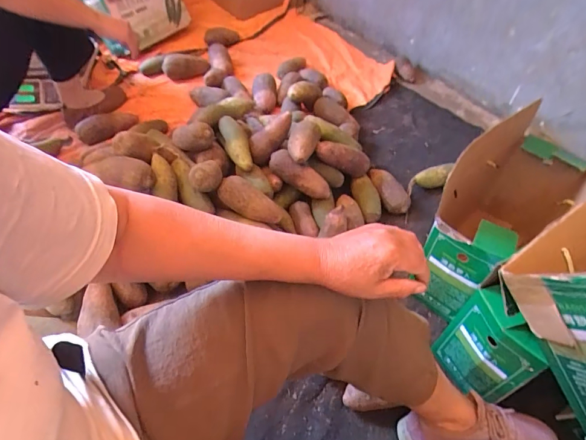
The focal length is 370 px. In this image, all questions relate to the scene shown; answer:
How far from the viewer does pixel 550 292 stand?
0.42 metres

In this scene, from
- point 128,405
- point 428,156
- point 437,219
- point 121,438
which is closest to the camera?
point 121,438

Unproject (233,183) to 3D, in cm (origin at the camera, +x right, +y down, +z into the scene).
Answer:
(-12.7, -7.8, 78.4)

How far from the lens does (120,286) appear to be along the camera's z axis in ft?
2.41

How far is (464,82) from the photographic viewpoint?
4.167 ft

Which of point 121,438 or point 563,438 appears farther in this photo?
point 563,438

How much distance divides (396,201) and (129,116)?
77.5 centimetres

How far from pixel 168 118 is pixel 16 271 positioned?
994mm

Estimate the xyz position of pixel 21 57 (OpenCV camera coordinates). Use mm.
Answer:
(-620, -371, 841)

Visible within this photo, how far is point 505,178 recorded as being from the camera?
0.83m

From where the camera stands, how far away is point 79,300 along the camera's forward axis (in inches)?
27.32

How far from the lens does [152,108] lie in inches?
45.11

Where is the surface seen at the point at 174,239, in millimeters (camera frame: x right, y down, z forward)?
(-110, 18, 340)

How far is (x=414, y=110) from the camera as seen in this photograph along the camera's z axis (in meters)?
1.24

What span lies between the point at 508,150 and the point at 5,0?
98.6 centimetres

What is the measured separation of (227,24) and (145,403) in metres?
1.33

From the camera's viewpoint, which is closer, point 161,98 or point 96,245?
point 96,245

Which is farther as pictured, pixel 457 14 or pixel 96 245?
pixel 457 14

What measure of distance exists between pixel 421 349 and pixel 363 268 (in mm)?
221

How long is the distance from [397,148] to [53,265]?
1.08m

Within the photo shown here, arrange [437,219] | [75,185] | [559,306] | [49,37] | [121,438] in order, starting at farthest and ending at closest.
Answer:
[49,37]
[437,219]
[559,306]
[121,438]
[75,185]

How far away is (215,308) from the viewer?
1.302ft

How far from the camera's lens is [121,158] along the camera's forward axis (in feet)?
2.46
